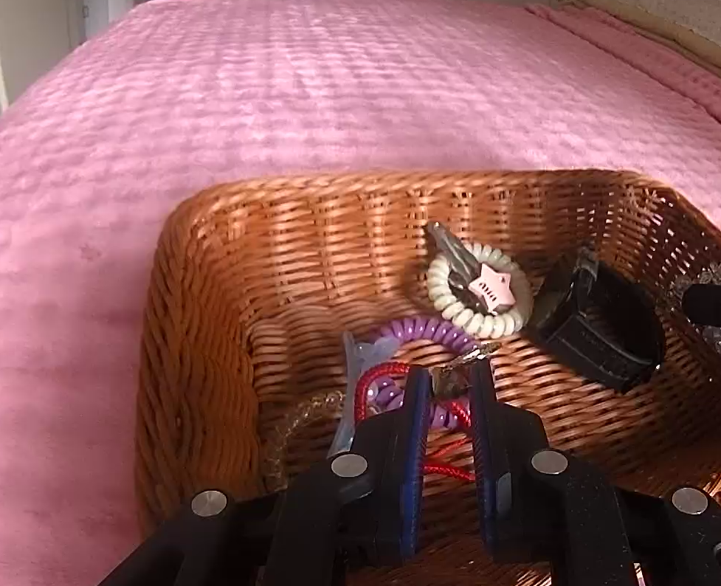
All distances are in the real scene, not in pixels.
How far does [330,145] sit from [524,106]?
24.6cm

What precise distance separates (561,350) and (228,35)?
26.27 inches

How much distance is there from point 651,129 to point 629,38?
2.192 feet

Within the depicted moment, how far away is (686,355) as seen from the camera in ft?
0.651

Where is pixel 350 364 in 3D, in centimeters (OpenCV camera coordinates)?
(-0.4, 2.6, 16.7)

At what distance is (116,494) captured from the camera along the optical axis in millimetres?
151

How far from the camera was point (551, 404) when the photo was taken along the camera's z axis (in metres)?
0.179

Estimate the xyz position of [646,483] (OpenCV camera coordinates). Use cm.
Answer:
(10.2, 7.4, 13.5)

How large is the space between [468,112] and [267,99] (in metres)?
0.201

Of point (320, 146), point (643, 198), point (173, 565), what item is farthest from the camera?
point (320, 146)

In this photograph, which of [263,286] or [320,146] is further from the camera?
[320,146]

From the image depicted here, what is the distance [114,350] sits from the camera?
0.200 m

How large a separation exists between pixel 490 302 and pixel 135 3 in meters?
3.935

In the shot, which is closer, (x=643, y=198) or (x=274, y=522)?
(x=274, y=522)

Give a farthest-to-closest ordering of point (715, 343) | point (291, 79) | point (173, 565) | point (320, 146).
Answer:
point (291, 79) > point (320, 146) > point (715, 343) > point (173, 565)

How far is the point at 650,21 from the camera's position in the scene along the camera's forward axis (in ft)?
2.916

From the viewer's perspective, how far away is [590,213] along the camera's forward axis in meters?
0.241

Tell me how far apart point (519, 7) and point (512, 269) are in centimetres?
128.2

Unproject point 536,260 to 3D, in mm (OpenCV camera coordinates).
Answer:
(99, -18, 243)

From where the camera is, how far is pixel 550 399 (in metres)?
0.181

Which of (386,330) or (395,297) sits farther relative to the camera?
(395,297)

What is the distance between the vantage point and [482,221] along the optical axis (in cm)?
22.8

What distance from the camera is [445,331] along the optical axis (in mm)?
192
